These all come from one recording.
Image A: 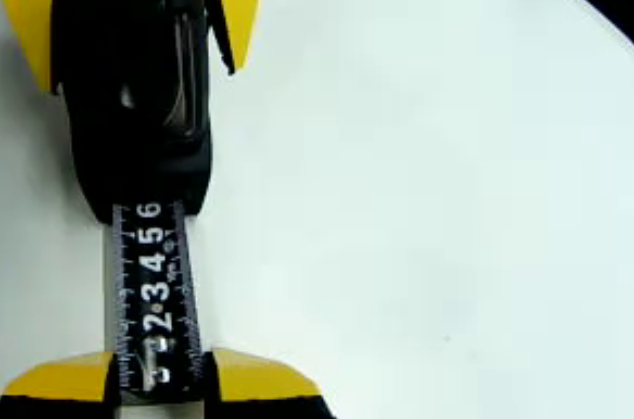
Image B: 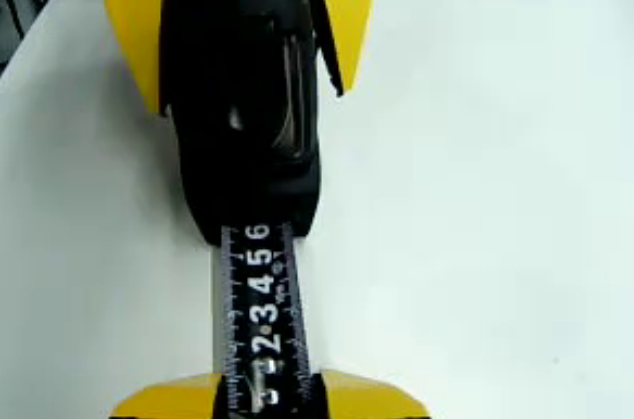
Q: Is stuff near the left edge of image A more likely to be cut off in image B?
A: no
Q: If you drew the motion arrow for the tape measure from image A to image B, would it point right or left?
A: right
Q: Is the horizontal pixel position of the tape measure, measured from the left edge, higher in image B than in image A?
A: yes
